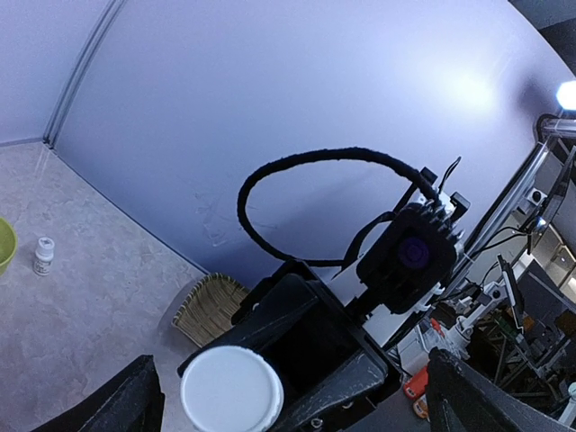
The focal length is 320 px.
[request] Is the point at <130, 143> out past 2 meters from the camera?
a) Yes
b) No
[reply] b
